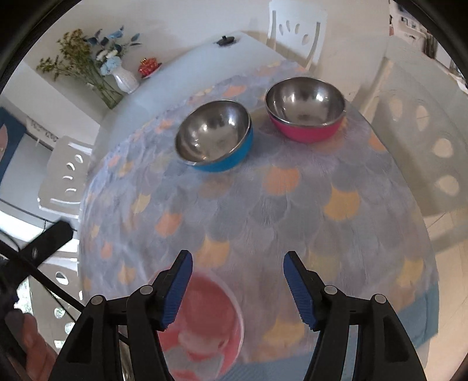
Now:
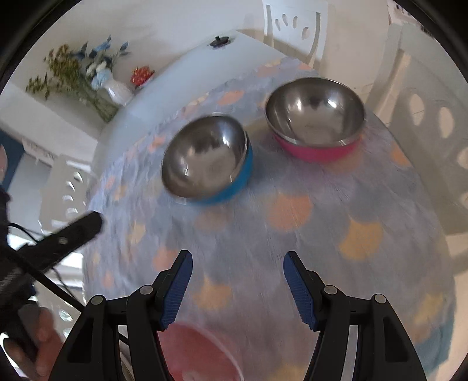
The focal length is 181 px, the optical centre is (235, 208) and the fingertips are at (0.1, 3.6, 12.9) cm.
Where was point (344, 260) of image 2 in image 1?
[328, 219]
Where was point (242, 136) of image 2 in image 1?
[245, 118]
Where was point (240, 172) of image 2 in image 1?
[242, 146]
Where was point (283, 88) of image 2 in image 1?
[281, 84]
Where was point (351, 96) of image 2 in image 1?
[335, 93]
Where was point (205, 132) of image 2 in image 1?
[215, 113]
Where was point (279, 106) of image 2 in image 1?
[277, 98]
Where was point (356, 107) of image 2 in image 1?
[338, 101]
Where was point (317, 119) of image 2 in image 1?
[307, 109]
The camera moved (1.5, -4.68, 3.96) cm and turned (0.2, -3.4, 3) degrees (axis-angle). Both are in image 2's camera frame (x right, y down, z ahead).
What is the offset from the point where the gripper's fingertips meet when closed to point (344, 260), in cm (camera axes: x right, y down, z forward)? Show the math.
Match in image 1: (328, 219)
Lens distortion: too large to triangulate
Estimated depth ≈ 16.5 cm
Right of the camera ≈ 11.9 cm
Down from the camera ≈ 5.7 cm
Offset = (right, down, depth) - fingertips = (11.9, 5.7, 16.5) - (0.1, 3.6, 12.9) = (11.8, 2.1, 3.6) cm
Between the fingers? no
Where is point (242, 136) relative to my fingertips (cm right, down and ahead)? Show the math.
Match in image 1: (245, 118)
Lens distortion: too large to triangulate
Estimated depth ≈ 18.9 cm
Right of the camera ≈ 0.8 cm
Down from the camera ≈ -7.9 cm
Offset = (right, down, depth) - fingertips = (0.8, -7.9, 18.9) - (0.1, 3.6, 12.9) = (0.7, -11.5, 6.0) cm
Between the fingers? no
